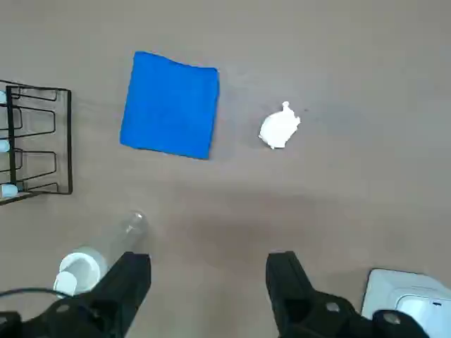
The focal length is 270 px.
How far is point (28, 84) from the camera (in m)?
0.582
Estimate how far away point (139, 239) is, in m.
0.612
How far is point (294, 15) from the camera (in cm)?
55.2
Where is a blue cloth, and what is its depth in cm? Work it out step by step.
Pixel: (170, 113)
Edge pixels: (127, 97), (215, 112)
Span in pixels = √((215 − 127)² + (112 − 97)²) = 89 px
True span ≈ 17.6 cm
Depth = focal length × true span / span in pixels = 270 × 17.6 / 89 = 53.4 cm
